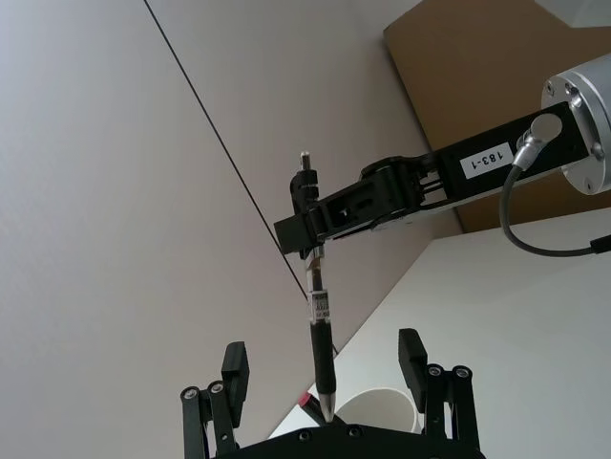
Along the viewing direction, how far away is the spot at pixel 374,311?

Approx. 29.7 inches.

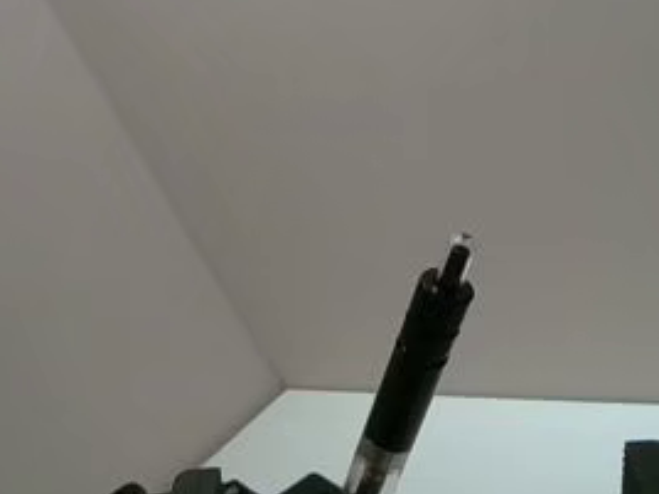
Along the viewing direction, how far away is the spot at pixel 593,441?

Approx. 27.5 inches.

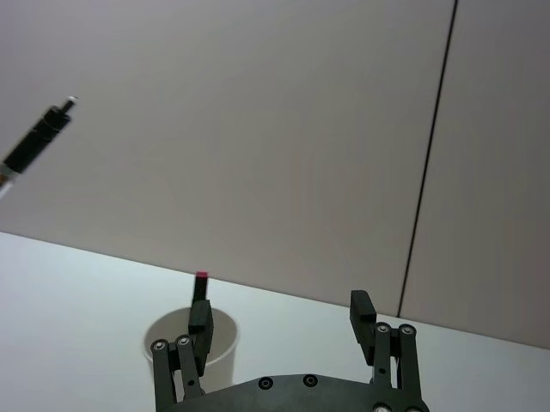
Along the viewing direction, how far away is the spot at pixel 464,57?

Approx. 15.9 inches.

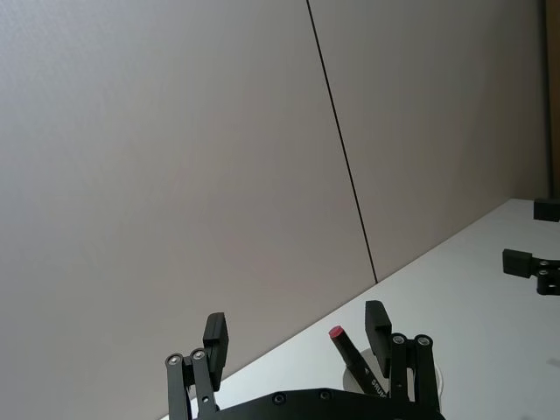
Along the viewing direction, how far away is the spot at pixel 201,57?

Approx. 17.9 inches.

